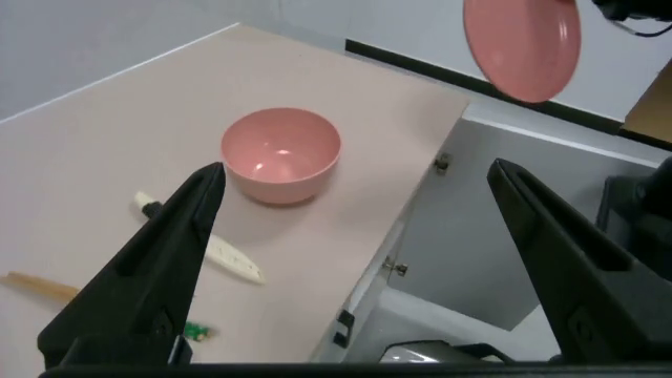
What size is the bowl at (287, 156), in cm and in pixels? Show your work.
True size ≈ 14.1 cm
Endpoints: (222, 156), (338, 156)
Size in the image = 338 − 222 = 116 px
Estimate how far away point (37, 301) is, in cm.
33.3
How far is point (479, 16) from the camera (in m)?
0.360
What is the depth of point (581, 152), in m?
0.589
